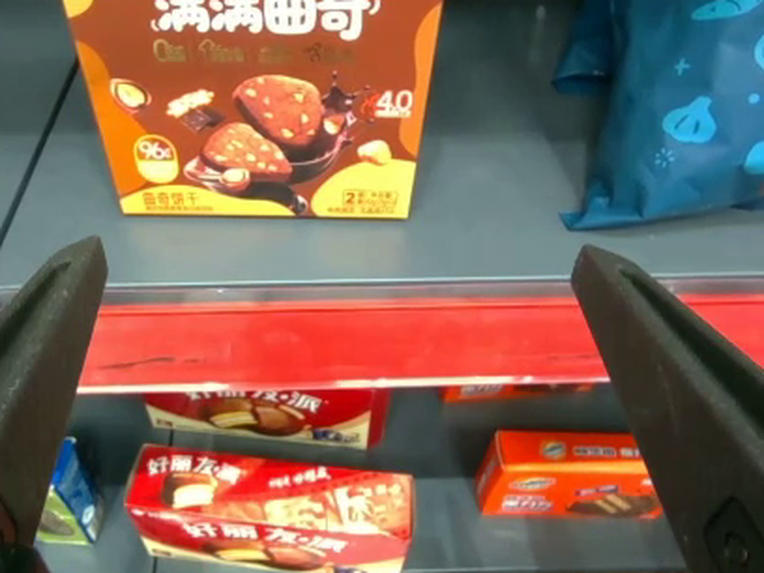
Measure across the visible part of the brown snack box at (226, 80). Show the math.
Actual size ≈ 13.1 cm
Endpoints: (87, 80), (429, 80)
Apparent size = 429 - 87 = 342 px
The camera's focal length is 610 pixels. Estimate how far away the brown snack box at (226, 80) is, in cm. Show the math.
Depth = focal length · actual size / apparent size = 610 · 13.1 / 342 = 23.4 cm
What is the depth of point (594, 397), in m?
0.646
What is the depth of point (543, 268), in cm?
26.7
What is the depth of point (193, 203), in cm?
28.2
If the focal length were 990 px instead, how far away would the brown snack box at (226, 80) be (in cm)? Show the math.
Depth = focal length · actual size / apparent size = 990 · 13.1 / 342 = 37.9 cm
